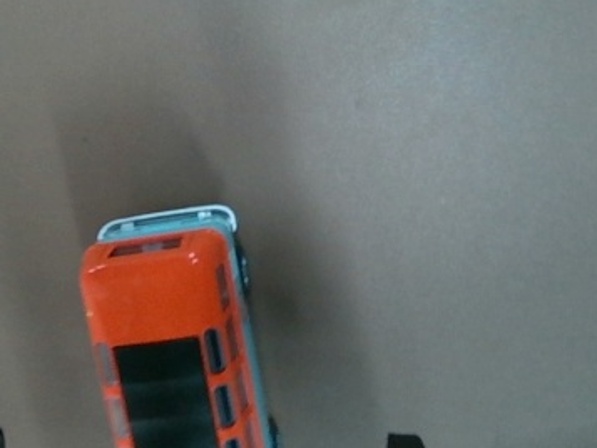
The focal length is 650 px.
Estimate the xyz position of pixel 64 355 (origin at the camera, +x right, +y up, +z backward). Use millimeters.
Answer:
(-92, -52, -248)

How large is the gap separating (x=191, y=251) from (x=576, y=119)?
14.1 cm

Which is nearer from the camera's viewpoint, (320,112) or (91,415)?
(320,112)

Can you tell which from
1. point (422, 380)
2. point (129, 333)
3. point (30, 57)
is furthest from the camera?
point (422, 380)

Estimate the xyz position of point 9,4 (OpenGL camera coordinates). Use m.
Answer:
(-0.104, 0.079, -0.222)

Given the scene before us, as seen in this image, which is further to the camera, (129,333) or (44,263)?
(44,263)

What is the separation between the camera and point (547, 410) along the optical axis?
0.827ft

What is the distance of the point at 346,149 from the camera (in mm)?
233

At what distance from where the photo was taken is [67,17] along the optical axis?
8.81 inches

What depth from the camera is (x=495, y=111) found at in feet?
0.76

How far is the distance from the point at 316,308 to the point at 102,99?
0.11m

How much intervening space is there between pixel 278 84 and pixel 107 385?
0.382 ft

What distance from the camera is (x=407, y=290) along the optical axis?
24.3 cm

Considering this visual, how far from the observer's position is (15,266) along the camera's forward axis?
0.790 ft

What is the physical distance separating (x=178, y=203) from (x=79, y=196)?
0.04 metres

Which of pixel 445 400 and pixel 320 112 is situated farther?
pixel 445 400

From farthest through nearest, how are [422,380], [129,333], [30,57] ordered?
[422,380] > [30,57] > [129,333]

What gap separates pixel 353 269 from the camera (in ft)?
0.79

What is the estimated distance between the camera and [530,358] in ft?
0.81

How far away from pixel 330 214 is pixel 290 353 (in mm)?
56

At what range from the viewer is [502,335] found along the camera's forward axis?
0.809 ft

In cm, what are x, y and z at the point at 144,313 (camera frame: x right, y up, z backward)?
(-4.6, -2.6, -18.8)

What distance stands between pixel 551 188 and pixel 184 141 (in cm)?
13.1
